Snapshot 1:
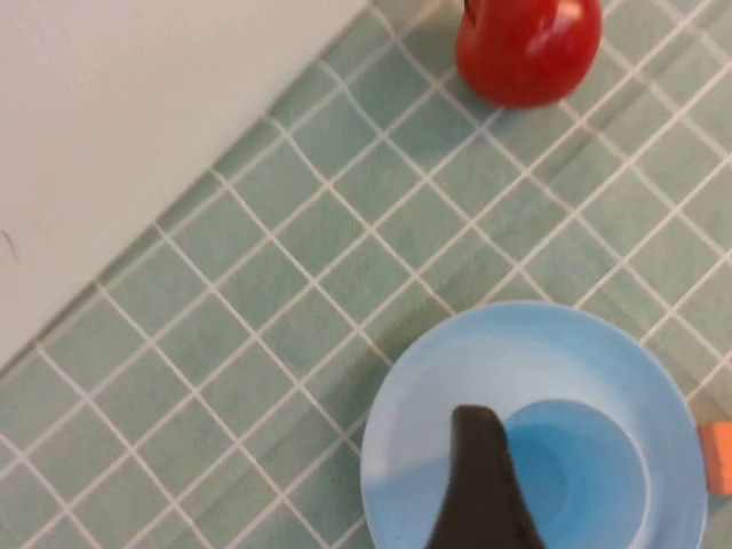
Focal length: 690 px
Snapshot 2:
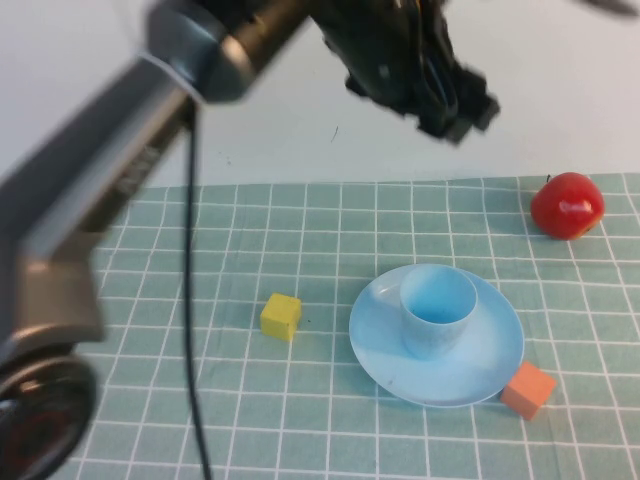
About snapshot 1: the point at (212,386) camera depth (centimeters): 41
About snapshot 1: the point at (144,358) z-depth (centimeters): 42
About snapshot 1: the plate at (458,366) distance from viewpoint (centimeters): 40
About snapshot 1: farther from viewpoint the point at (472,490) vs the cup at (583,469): cup at (583,469)
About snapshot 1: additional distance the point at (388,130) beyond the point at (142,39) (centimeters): 14
